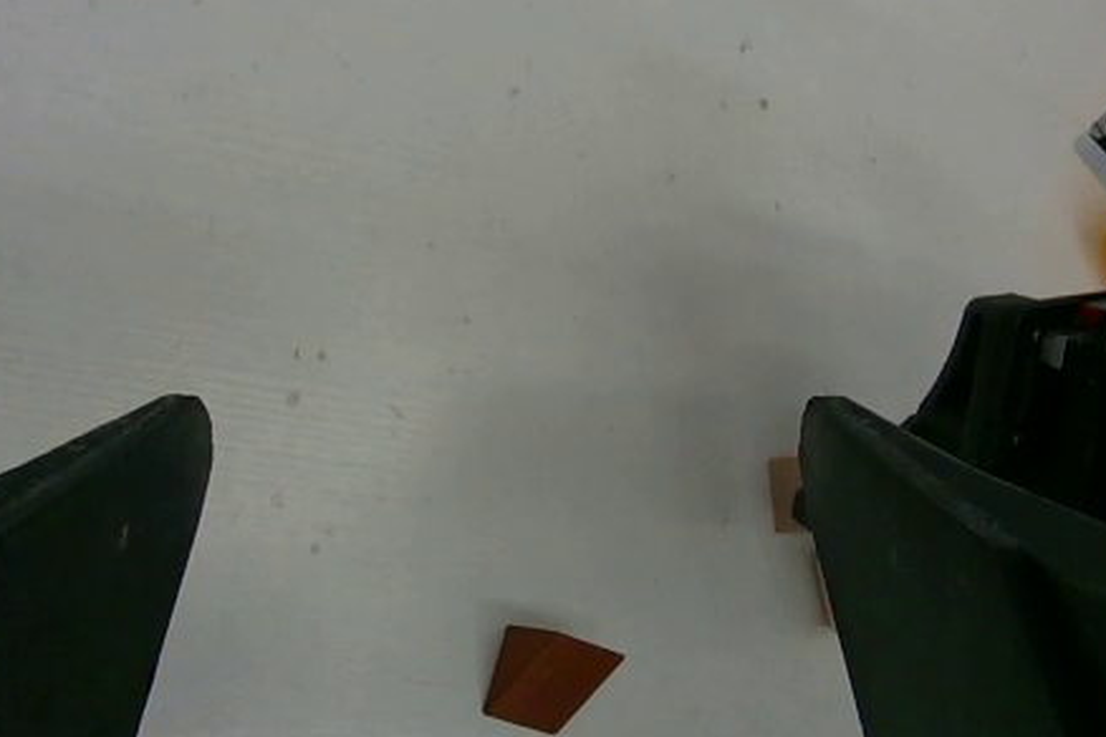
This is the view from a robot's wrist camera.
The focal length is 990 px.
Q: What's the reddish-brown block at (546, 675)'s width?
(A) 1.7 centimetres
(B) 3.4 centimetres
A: B
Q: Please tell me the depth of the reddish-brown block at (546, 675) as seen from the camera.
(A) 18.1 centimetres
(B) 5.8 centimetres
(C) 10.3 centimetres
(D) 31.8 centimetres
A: D
